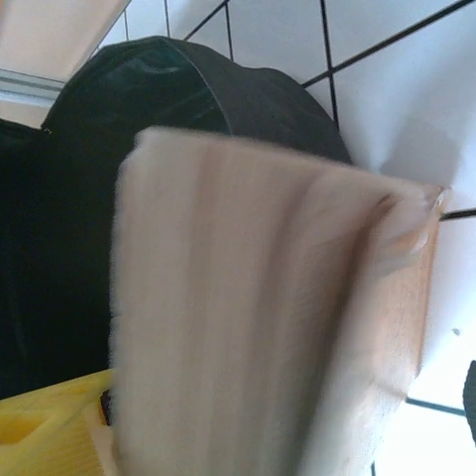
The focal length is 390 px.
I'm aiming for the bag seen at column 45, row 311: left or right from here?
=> Left
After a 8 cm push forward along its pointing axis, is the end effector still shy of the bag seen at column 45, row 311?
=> Yep
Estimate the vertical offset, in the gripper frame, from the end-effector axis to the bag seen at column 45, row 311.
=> Down 11.3 cm
